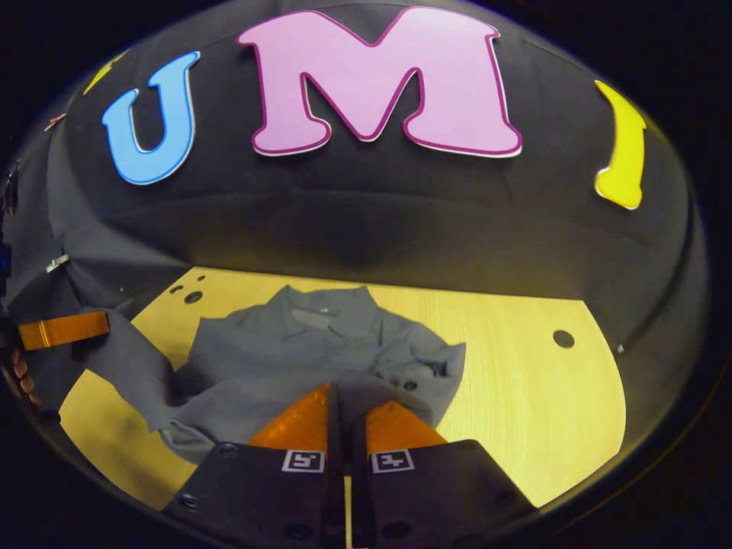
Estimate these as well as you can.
What's the depth to the grey shirt at (312,343)?
Answer: 14.3 inches
Along the viewing direction, how far away is the table at (525,396)?
Answer: 10.2 inches
depth of the spot at pixel (275,245)
Answer: 18.2 inches
Tell me how far into the scene the spot at pixel (380,269) sits, measured from the camera.
Answer: 18.6 inches
how far away is the grey shirt at (312,343) from the spot at pixel (275,245)
Answer: 9.3 inches
